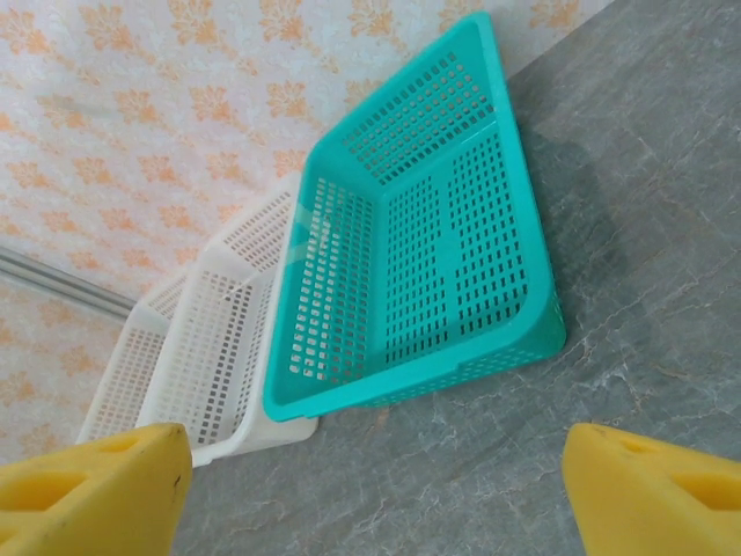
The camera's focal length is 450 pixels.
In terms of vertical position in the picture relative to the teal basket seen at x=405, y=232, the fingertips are further down.
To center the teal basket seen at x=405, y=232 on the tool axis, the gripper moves 1.4 in to the right and 4.4 in down.
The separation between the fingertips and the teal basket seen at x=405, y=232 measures 17.1 in.
